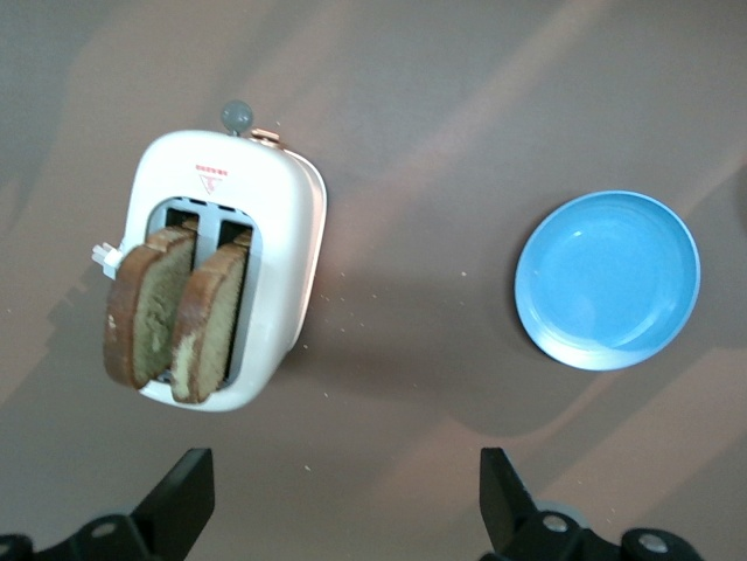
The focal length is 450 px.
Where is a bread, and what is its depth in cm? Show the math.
Location: (146, 289)
Opposite edges: (127, 385), (161, 230)
Apparent span = √((161 - 127)² + (385 - 230)²) = 159 px
Physical span ≈ 10.7 cm
Depth = focal length × physical span / apparent span = 450 × 10.7 / 159 = 30.3 cm
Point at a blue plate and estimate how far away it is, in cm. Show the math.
Location: (608, 274)
Opposite edges: (540, 347), (674, 213)
Apparent span = √((674 - 540)² + (347 - 213)²) = 190 px
Physical span ≈ 19.9 cm
Depth = focal length × physical span / apparent span = 450 × 19.9 / 190 = 47.1 cm
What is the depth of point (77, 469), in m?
0.56
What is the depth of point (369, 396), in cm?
54.4
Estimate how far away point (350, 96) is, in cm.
47.5
